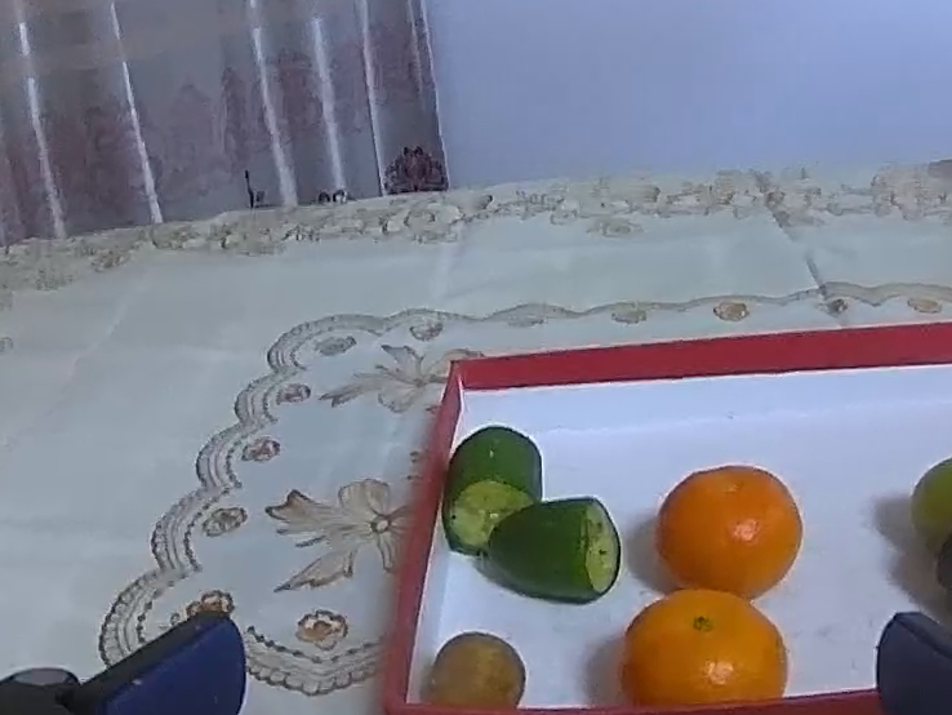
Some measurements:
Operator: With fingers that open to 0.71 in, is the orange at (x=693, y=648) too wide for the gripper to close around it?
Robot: Yes
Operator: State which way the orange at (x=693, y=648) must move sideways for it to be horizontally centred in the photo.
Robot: left
